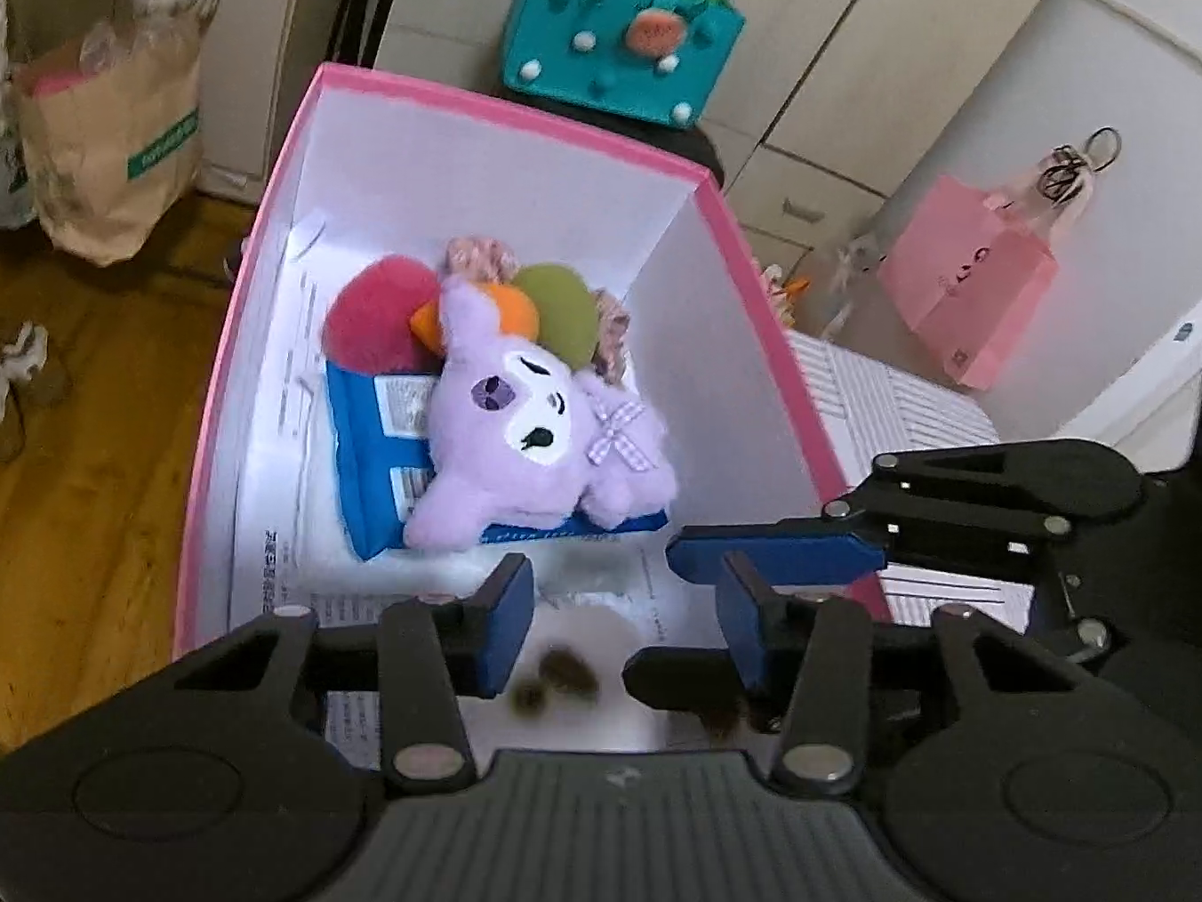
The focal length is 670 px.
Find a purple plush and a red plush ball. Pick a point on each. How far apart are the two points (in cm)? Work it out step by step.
Purple plush: pixel (632, 478), depth: about 25.4 cm
Red plush ball: pixel (370, 337), depth: about 27.3 cm
Gap in the image plane: about 12.6 cm
Depth gap = 27.3 - 25.4 = 1.9 cm
Straight-line distance = sqrt(gap in the image plane^2 + depth gap^2) = sqrt(12.6^2 + 1.9^2) = 12.7 cm
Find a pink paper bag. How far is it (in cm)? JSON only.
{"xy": [967, 273], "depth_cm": 99.2}
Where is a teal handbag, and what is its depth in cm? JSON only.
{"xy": [607, 32], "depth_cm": 77.0}
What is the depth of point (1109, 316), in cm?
78.3
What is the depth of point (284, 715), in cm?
6.3
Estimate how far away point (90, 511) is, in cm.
74.0
